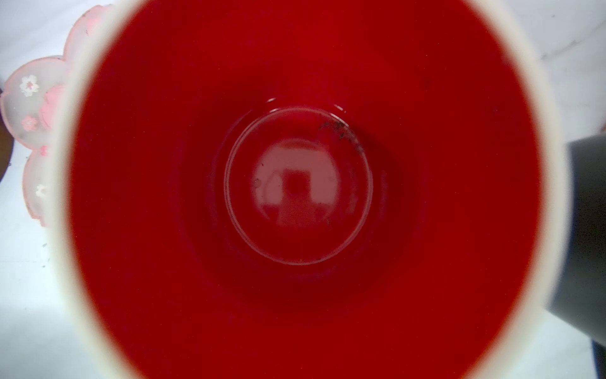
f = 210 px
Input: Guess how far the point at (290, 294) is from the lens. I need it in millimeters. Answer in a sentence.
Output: The range from the camera to the point at (290, 294) is 97 millimeters.
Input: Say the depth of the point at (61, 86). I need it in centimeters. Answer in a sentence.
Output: Measured from the camera, the point at (61, 86) is 15.6 centimeters away.
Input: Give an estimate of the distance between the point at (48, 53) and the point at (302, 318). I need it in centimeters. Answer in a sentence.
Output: The real-world distance between the point at (48, 53) and the point at (302, 318) is approximately 24.7 centimeters.
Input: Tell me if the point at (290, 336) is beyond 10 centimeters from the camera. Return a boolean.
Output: false
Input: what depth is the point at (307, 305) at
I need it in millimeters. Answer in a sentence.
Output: In camera coordinates, the point at (307, 305) has a depth of 80 millimeters.
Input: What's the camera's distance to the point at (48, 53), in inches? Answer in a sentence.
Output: In this image, the depth of the point at (48, 53) is roughly 6.3 inches.
